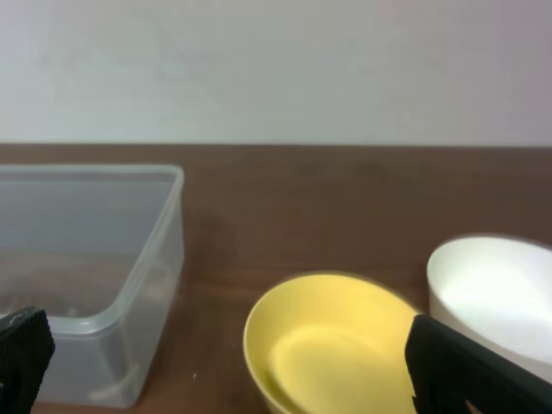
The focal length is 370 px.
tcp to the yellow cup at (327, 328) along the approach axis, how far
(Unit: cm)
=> 15.2
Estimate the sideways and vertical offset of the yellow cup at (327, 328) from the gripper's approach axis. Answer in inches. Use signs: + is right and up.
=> [3.1, -5.3]
